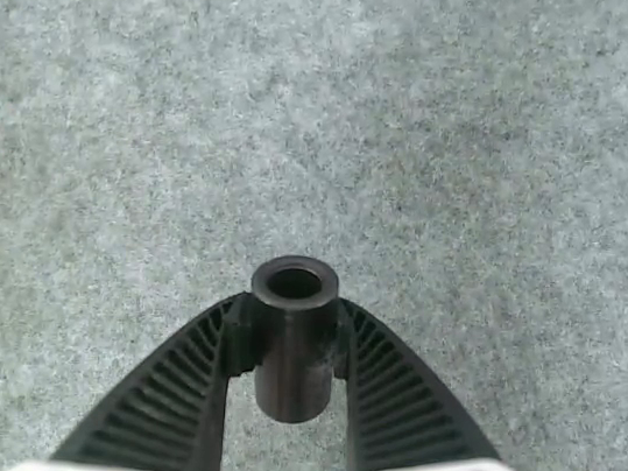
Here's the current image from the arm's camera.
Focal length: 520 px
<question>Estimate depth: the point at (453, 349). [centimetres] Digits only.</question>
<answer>22.8</answer>
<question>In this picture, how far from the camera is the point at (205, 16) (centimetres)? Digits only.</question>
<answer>24.8</answer>
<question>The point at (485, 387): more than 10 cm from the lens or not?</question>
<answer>Yes.</answer>
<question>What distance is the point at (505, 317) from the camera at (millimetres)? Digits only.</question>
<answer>227</answer>
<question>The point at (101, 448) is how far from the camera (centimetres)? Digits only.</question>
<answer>8.0</answer>
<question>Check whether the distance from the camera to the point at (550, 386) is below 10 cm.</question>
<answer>No.</answer>
